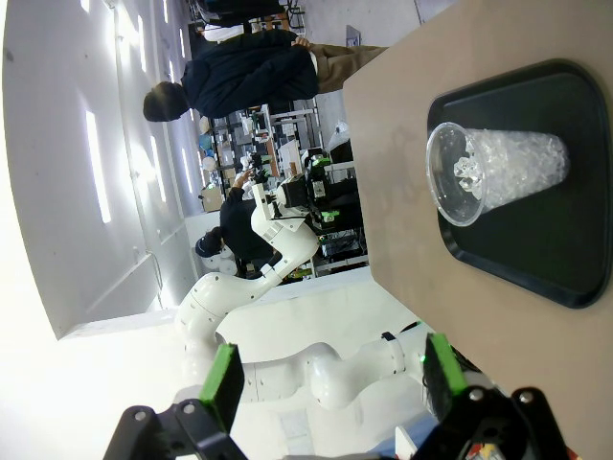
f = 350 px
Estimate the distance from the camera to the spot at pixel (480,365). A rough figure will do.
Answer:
Approx. 24 inches.
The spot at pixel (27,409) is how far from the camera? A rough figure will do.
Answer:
Approx. 57 inches.
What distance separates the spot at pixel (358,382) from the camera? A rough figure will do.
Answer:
Approx. 33 inches.
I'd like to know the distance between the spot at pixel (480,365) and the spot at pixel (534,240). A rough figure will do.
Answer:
Approx. 13 inches.
